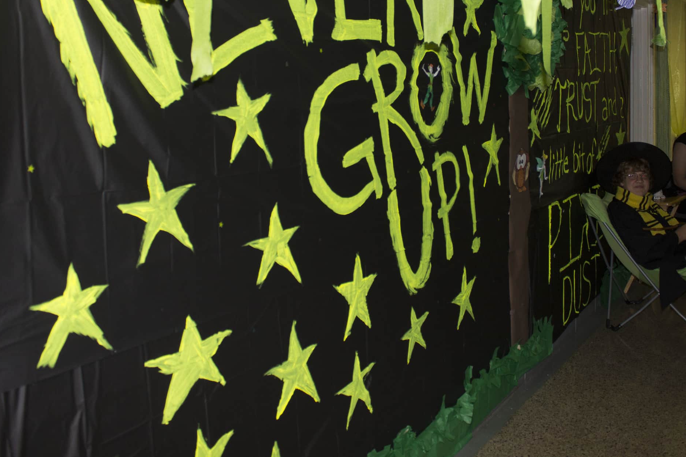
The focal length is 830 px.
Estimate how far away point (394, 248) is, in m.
2.690
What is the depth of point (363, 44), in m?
2.534
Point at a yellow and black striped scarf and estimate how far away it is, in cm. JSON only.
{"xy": [647, 210], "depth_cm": 411.3}
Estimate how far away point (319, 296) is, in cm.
242.1
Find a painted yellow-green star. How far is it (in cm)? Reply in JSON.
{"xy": [71, 318], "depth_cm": 187.9}
